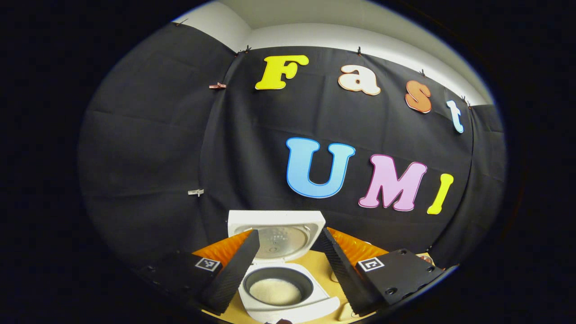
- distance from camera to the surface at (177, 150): 581 mm
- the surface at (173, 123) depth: 524 mm
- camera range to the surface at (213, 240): 741 mm
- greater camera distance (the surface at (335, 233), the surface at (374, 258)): The surface at (335, 233)
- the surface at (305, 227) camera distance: 327 mm
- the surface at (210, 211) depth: 764 mm
